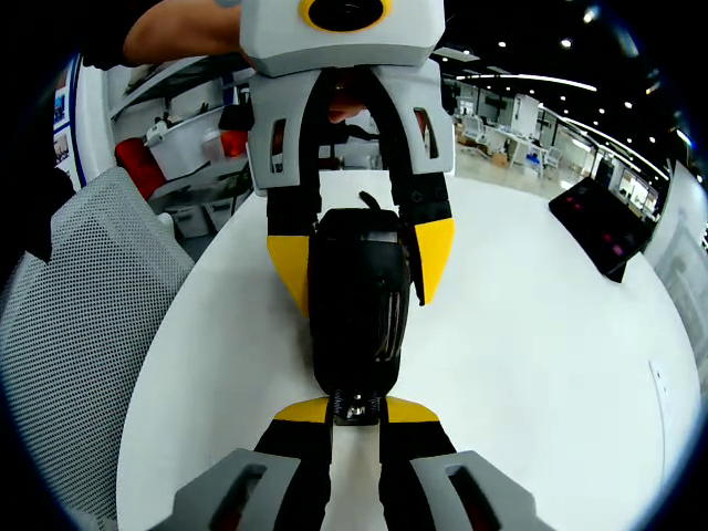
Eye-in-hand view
Is the separation between pixel (297, 300) and the camera under 0.23 m?
=> yes
How far into the scene is pixel (180, 175), counting from the camera? Reply in plain English.
=> I'd say 0.845 m.
Give me the direct distance from pixel (419, 108) to pixel (180, 175). Reply in plain English.
=> That's roughly 1.275 m.
What's the length of the vector from pixel (482, 269) to pixel (297, 300)? Reply in plain English.
=> roughly 0.181 m
Depth to pixel (424, 349), please. Reply in plain English.
=> Estimated at 0.154 m.
Can you estimate how far pixel (278, 256) is from pixel (535, 162)? Reply in plain English.
=> Best guess: 4.744 m.
Say whether pixel (482, 269) sits closer to the lens than pixel (278, 256) does.
=> no
